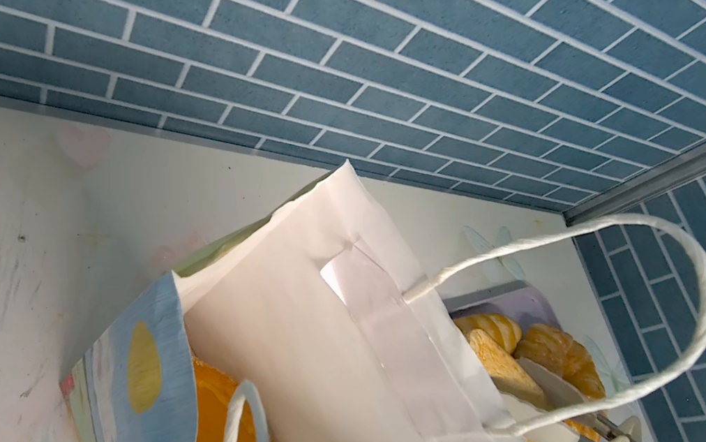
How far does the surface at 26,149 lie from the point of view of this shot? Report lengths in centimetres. The surface at 26,149 sits about 39.1 centimetres away.
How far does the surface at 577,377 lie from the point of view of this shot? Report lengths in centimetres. The surface at 577,377 sits about 68.0 centimetres away.
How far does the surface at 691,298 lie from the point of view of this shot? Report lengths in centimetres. The surface at 691,298 sits about 83.4 centimetres away.
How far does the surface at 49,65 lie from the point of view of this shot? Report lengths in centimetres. The surface at 49,65 sits about 39.4 centimetres away.
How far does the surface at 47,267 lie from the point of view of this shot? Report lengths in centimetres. The surface at 47,267 sits about 36.6 centimetres away.
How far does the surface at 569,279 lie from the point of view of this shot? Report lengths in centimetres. The surface at 569,279 sits about 84.4 centimetres away.
